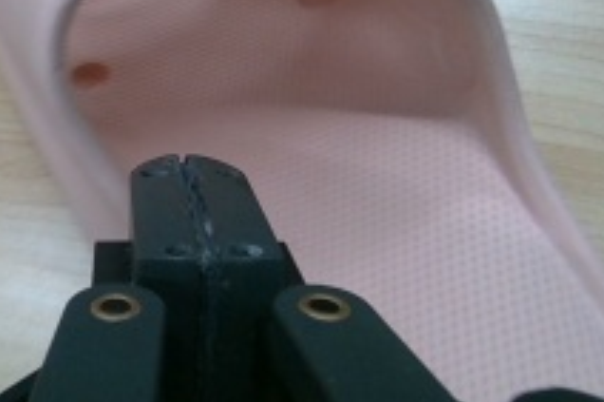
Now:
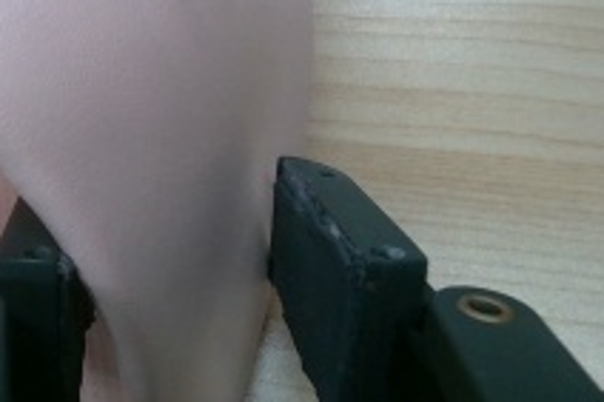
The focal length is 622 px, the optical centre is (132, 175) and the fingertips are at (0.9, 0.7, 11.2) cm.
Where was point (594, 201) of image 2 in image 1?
out of view
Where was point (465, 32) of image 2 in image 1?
[534, 45]
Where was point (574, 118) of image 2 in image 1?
out of view
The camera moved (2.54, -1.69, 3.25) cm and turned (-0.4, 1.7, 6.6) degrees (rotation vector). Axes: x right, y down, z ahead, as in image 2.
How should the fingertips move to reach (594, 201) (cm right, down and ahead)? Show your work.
Same point in image 1: out of view, so can't triangulate
Depth ≈ 11.9 cm
Right of the camera = (x − centre x) × depth / focal length = (594 − 132) × 11.9 / 622 = 8.8 cm
Down from the camera = (y − centre y) × depth / focal length = (201 − 175) × 11.9 / 622 = 0.5 cm
From the fingertips = (right, down, depth) − fingertips = (8.8, 0.5, 11.9) − (0.9, 0.7, 11.2) = (7.9, -0.2, 0.7) cm
Between the fingers? no
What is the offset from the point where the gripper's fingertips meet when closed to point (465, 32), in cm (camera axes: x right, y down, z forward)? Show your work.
Same point in image 1: (534, 45)
Lens distortion: small
With the camera's turn undone = (534, 45) rotated by (0.4, -1.7, -6.6) degrees = (492, -1)
Shift in y = -1 − 32 = -33 px
Pixels from centre = -1 − 175 = -176 px
Depth = (focal length × move down − pixels from centre × move ahead) / shift = (622 × (-1.69) − (-176) × 3.25) / (-33) = (-1051.18 − (-572)) / (-33) = -479.18 / (-33) = 14.5 cm
Right of the camera = (x − centre x) × depth / focal length = (465 − 132) × 14.5 / 622 = 7.8 cm
Down from the camera = (y − centre y) × depth / focal length = (32 − 175) × 14.5 / 622 = -3.3 cm
From the fingertips = (right, down, depth) − fingertips = (7.8, -3.3, 14.5) − (0.9, 0.7, 11.2) = (6.9, -4.0, 3.3) cm
Between the fingers? no
